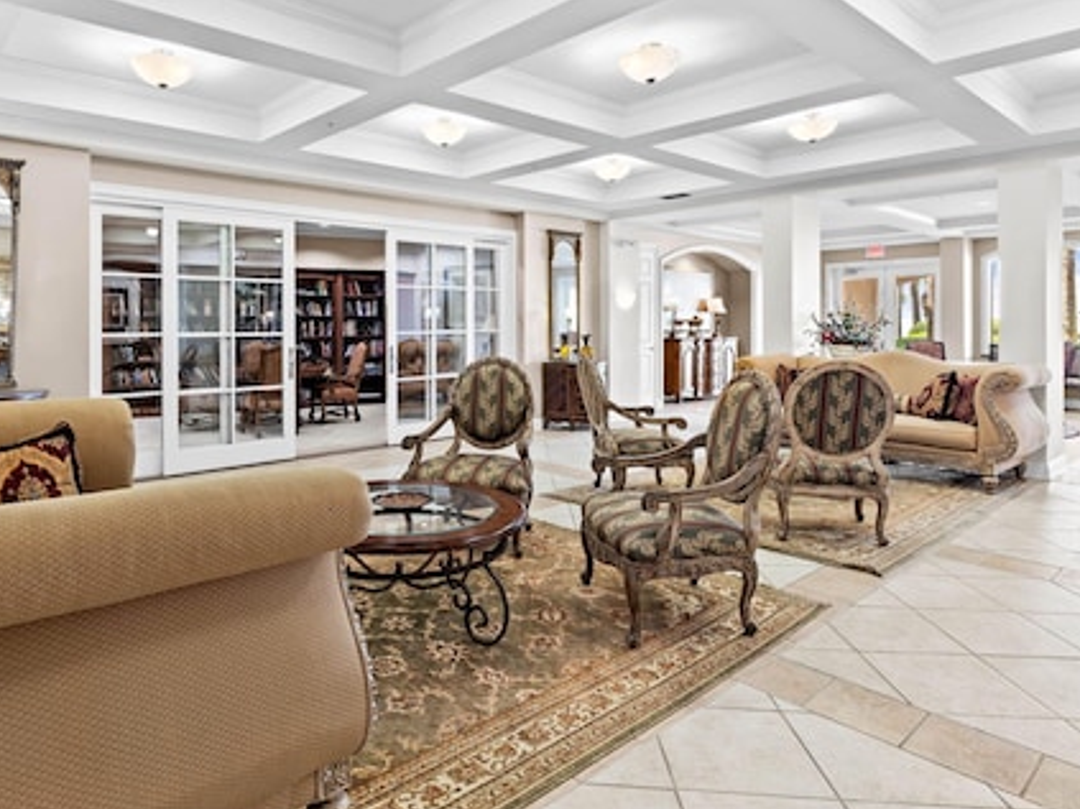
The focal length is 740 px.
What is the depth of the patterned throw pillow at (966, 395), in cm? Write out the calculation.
Endpoints: (966, 372), (963, 423)
Actual size ~ 38.4 cm
Size in pixels = sqrt((966 - 963)**2 + (423 - 372)**2) = 51 px
Depth = focal length * actual size / size in pixels = 740 * 38.4 / 51 = 557.2 cm
